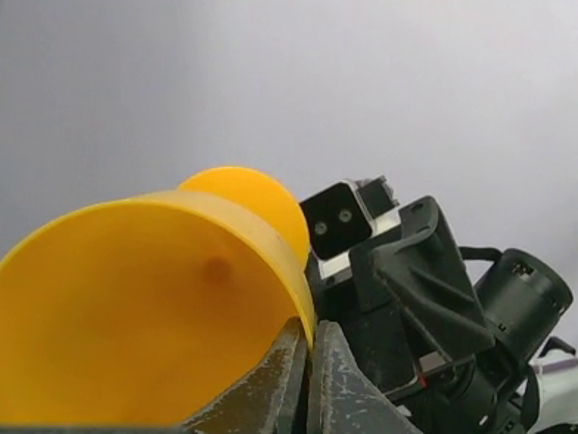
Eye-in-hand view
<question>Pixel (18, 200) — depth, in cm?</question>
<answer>Close to 88.3 cm.</answer>
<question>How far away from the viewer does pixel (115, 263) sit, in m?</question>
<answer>Around 0.174 m.</answer>
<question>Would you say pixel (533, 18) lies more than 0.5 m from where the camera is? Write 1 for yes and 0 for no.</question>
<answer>1</answer>
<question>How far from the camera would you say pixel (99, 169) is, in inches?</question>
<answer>It's 33.4 in away.</answer>
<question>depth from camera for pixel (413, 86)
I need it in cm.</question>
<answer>Somewhere near 76.0 cm.</answer>
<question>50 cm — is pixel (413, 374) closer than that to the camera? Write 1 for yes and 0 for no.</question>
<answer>1</answer>
